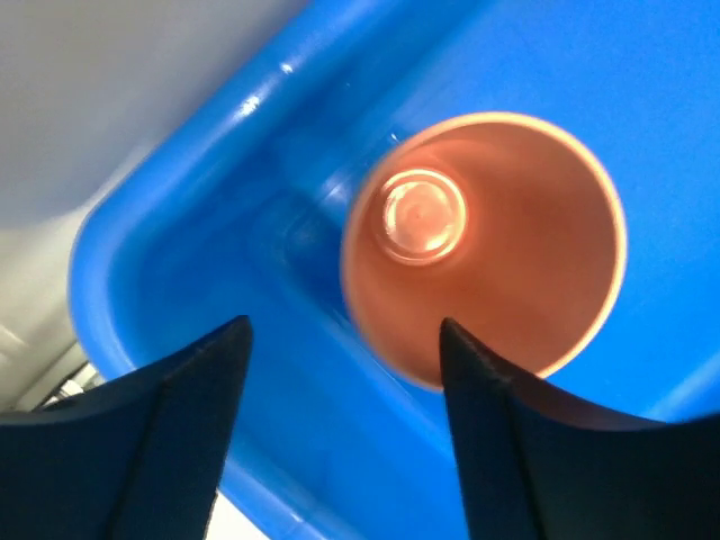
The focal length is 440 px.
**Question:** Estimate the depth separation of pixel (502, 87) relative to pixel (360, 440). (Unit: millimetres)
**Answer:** 46 millimeters

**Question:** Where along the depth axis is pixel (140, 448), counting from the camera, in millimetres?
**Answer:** 75 millimeters

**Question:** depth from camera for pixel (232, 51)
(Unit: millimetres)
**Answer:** 271 millimeters

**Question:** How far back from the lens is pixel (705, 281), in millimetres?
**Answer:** 315 millimeters

